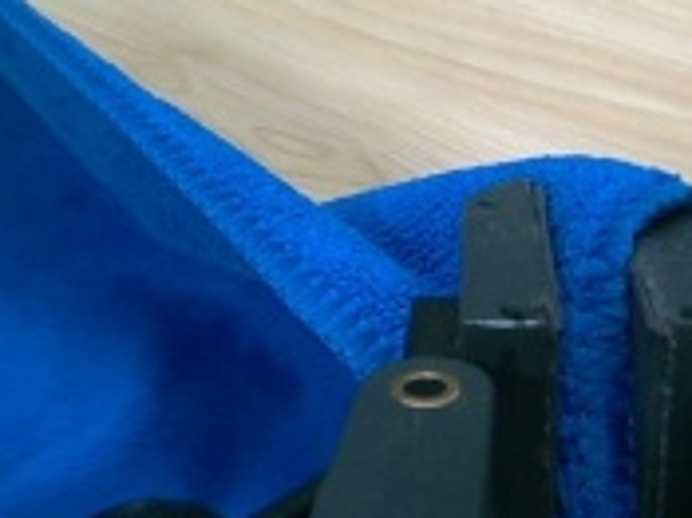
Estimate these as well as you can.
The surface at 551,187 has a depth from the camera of 3.9 inches.
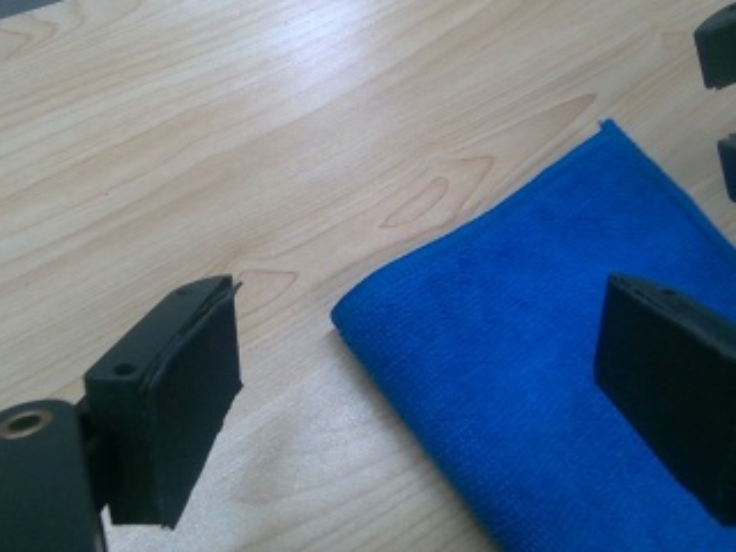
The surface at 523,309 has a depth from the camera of 6.6 inches.
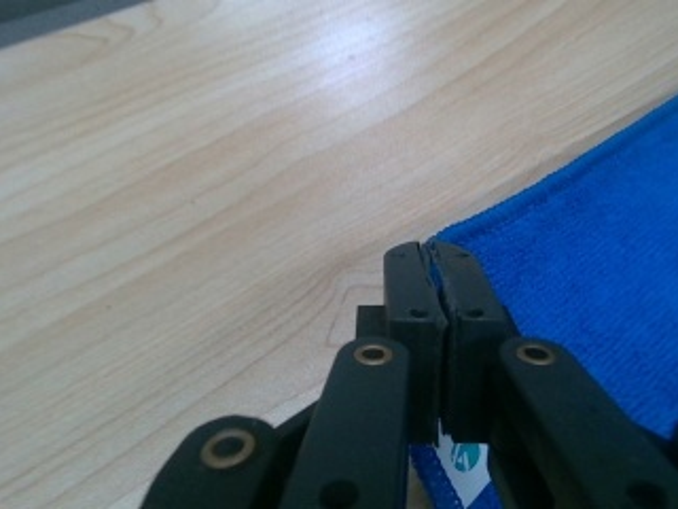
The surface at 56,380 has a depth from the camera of 5.1 inches.
